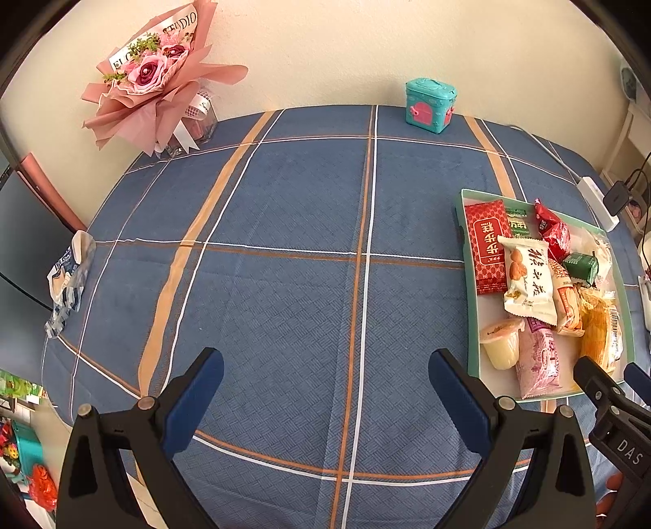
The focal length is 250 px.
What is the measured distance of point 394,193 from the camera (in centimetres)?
29.2

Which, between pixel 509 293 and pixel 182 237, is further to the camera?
pixel 182 237

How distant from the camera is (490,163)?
0.991 ft

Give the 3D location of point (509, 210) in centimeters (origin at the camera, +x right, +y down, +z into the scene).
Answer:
(23.0, -8.6, 24.1)

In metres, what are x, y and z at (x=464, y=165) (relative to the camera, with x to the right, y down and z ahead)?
(0.210, -0.172, 0.304)

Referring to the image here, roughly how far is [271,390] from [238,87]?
58.6 centimetres

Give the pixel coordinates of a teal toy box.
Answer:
(429,106)

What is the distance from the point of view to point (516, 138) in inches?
13.52

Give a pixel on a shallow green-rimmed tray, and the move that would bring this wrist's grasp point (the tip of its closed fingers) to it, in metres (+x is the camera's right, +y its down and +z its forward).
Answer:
(464, 252), offset (0.148, -0.063, 0.102)

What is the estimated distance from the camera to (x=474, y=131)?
0.353 m

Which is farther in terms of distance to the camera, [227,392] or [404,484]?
[227,392]

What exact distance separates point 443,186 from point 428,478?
0.331m

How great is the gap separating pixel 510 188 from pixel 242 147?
0.454 meters

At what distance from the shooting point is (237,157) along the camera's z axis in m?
0.377

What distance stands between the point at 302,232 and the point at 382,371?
17.1cm

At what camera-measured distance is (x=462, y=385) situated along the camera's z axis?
7.6cm

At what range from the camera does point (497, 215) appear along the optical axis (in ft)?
0.738

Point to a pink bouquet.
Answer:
(159, 81)

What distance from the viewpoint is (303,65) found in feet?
1.204

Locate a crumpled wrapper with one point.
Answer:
(67,280)

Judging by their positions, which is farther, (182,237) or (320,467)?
(182,237)
